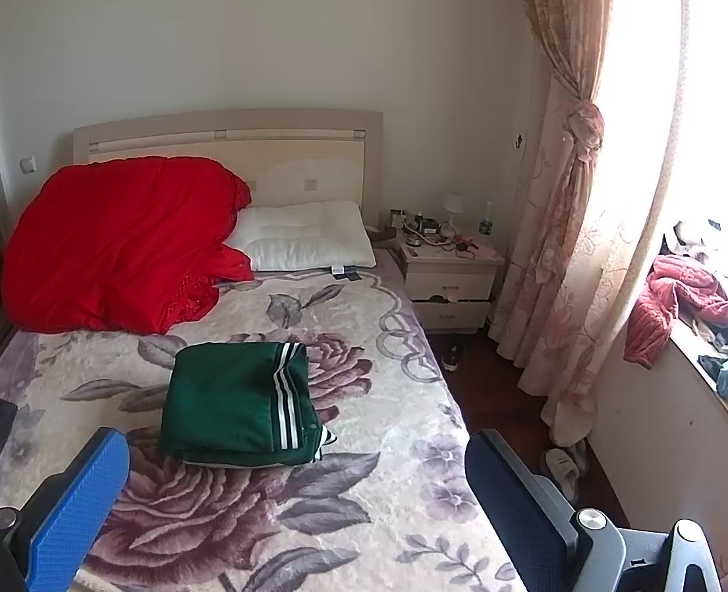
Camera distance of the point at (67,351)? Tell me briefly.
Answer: Measured from the camera, the point at (67,351) is 1.169 m away.
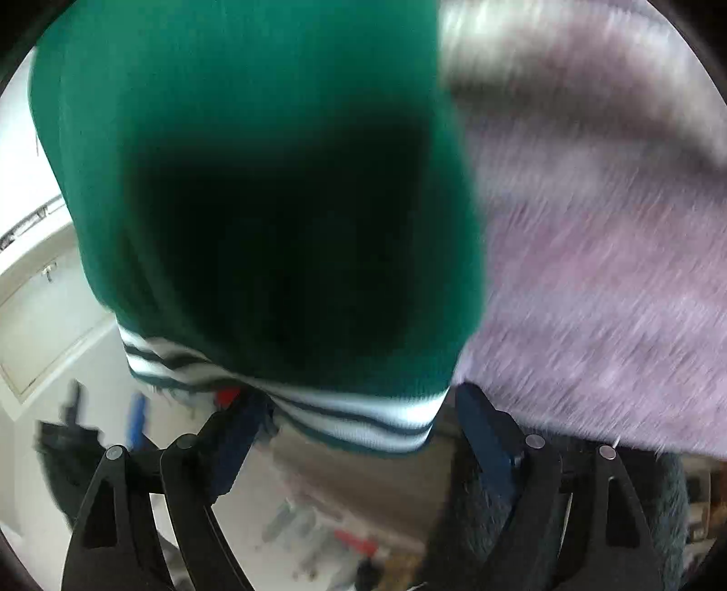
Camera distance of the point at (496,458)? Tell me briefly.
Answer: Measured from the camera, the point at (496,458) is 0.077 m away.
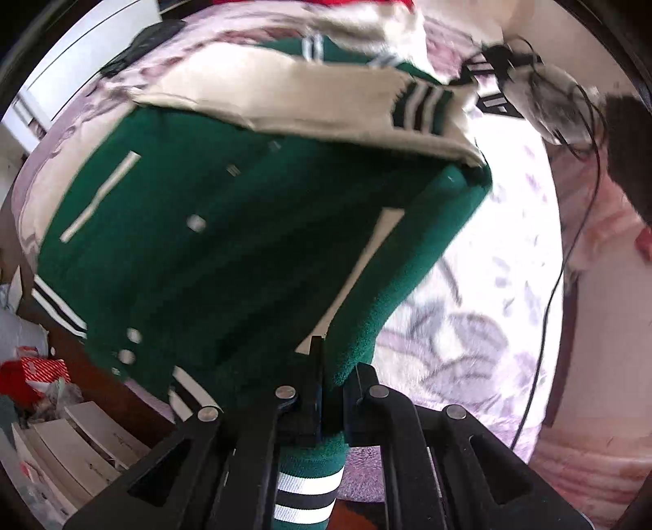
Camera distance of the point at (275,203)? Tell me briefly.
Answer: Measured from the camera, the point at (275,203) is 0.199 m away.
